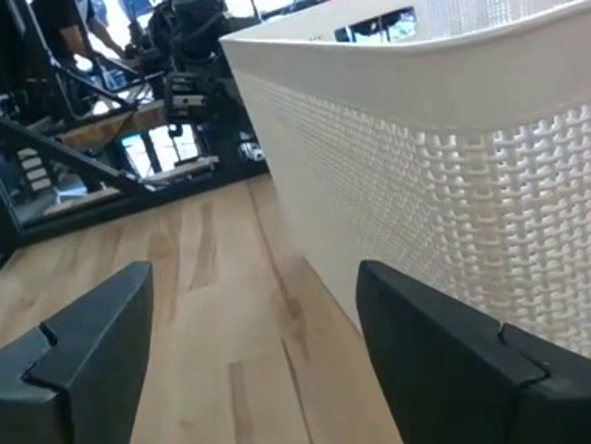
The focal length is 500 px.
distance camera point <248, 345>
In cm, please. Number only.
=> 39.3
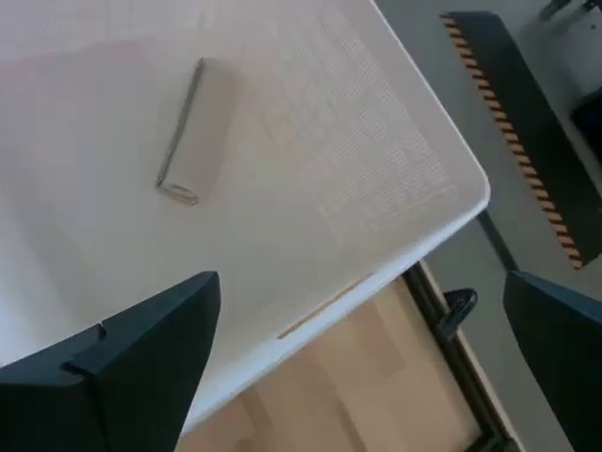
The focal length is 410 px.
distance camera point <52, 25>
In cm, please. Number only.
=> 41.7
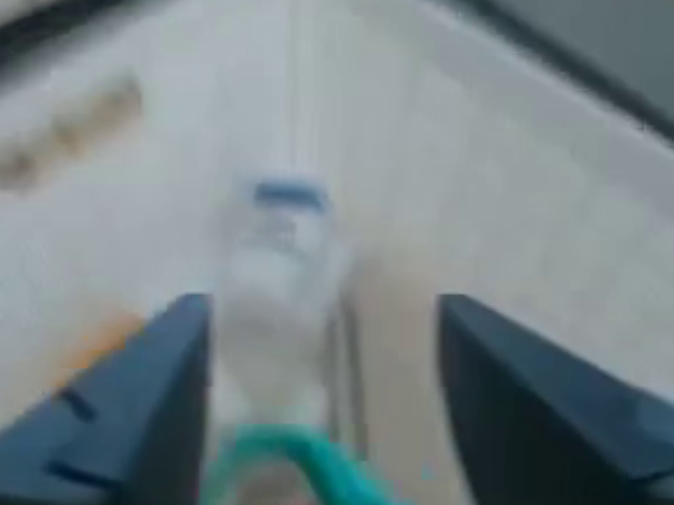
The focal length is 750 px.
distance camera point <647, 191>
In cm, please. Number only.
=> 28.7
